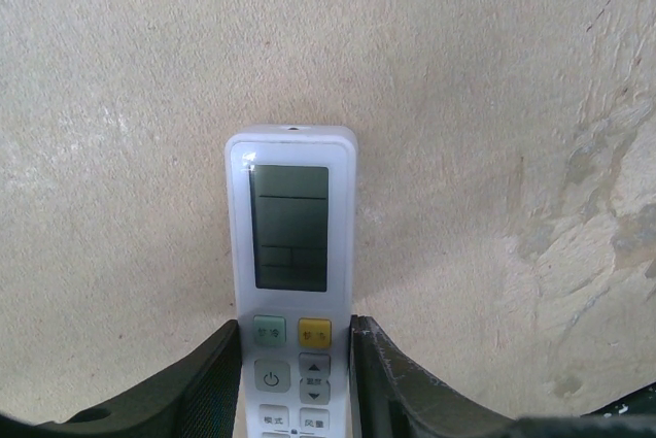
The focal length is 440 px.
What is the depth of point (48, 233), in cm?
13.6
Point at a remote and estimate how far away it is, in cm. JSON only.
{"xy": [290, 162], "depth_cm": 11.5}
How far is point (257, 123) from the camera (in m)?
0.13
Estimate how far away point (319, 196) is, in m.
0.12
